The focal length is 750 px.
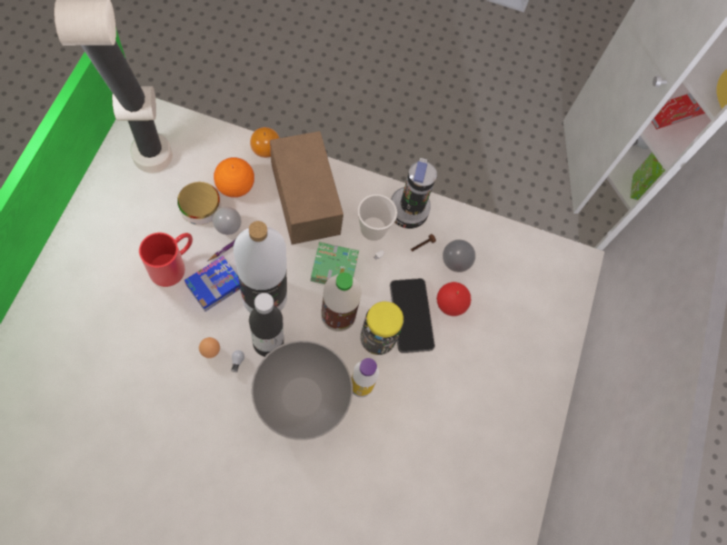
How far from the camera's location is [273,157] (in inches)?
59.29

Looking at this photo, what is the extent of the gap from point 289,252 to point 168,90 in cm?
115.0

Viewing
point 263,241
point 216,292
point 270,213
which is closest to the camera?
point 263,241

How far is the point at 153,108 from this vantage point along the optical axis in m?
1.384

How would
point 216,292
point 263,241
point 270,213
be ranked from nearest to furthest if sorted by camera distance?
point 263,241
point 216,292
point 270,213

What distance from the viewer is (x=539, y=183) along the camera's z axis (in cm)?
240.0

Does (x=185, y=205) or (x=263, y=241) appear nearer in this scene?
(x=263, y=241)

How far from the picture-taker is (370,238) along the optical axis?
152.6 cm

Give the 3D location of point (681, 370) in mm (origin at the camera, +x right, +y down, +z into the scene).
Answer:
(419, 129, 991)

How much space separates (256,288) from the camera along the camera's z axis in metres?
1.308

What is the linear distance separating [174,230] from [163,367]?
28.3 centimetres

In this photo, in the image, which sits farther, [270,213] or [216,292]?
[270,213]

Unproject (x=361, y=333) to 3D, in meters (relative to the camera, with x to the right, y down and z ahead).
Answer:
(-0.004, 0.117, 1.431)

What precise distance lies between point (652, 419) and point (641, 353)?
152 millimetres

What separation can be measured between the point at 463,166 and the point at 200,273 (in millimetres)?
1194

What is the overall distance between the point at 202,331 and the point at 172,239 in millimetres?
186

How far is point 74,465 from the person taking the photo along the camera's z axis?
1326mm

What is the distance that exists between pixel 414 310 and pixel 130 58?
1501 millimetres

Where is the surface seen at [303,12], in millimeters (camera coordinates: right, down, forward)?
(-207, -892, 2571)

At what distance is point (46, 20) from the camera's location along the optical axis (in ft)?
8.095

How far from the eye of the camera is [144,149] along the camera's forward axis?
149.5 cm

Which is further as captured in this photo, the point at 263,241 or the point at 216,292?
the point at 216,292

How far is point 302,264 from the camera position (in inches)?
59.28
